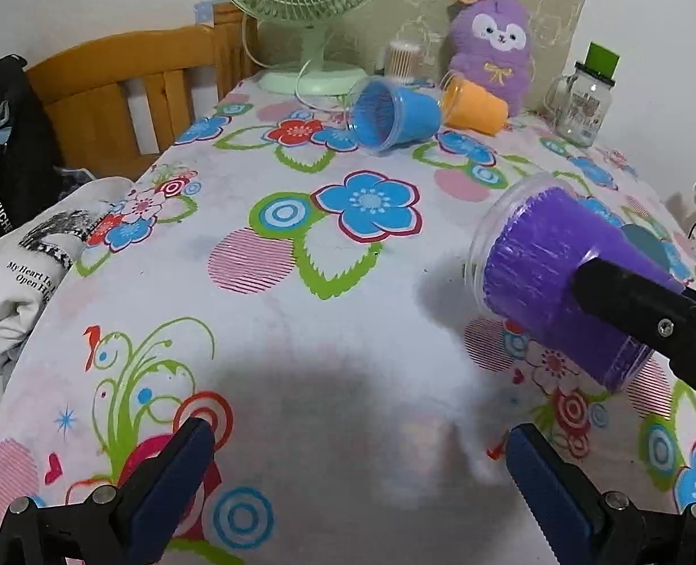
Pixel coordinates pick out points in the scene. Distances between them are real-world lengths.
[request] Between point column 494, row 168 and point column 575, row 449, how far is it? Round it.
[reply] 11 in
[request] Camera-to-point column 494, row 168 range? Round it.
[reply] 13 in
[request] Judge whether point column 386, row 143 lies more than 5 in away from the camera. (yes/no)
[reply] Yes
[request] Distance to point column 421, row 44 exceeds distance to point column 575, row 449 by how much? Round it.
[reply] 15 in
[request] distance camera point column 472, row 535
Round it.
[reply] 5 in
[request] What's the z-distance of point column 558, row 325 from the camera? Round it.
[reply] 5 in
